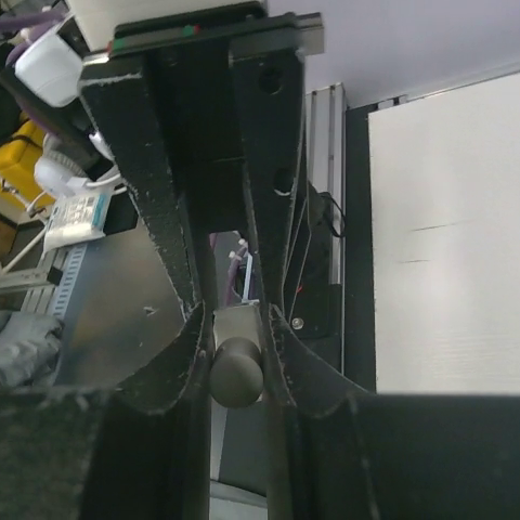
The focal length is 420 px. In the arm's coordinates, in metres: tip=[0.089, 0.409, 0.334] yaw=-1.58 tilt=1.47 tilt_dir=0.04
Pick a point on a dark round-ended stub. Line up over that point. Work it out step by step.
Dark round-ended stub: at (235, 373)
Going straight down, the gripper lands at: (394, 451)
Error right in the picture ≈ 0.008 m, after correcting for the viewing angle (in raw pixels, the point is left of the landing spot)
Error up in the picture ≈ -0.028 m, after correcting for the viewing angle (in raw pixels, the point is above the landing spot)
Picture right, in the arm's axes = (cos(yaw), sin(yaw)) = (cos(-1.58), sin(-1.58)) = (-0.009, -1.000)
Picture up, in the arm's axes = (-sin(yaw), cos(yaw)) = (1.000, -0.009)
Move = error right · picture right + error up · picture up = 0.008 · (-0.009, -1.000) + (-0.028) · (1.000, -0.009) = (-0.028, -0.008) m
Target = tip + move = (0.089, 0.409) + (-0.028, -0.008) = (0.061, 0.401) m
Distance to move = √((-0.028)² + (-0.008)²) = 0.029 m
Already lined up (within 0.02 m)? 0.029 ≥ 0.02, so no
